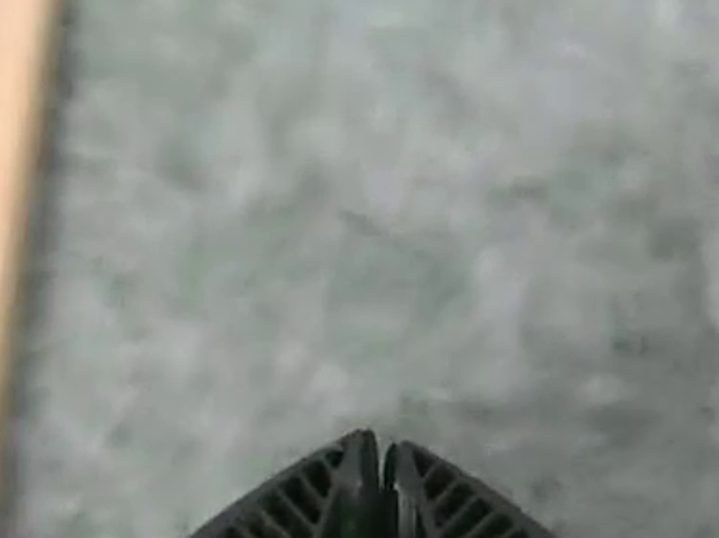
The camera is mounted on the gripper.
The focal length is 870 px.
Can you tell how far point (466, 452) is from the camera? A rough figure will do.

151 mm.

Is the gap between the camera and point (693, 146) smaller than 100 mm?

No.

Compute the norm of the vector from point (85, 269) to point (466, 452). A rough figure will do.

72 mm.

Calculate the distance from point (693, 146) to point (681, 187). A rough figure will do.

9 mm.

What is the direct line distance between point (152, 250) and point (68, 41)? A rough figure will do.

41 mm.

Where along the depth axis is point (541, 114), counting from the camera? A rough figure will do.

171 mm.

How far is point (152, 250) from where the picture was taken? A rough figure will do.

154 mm.

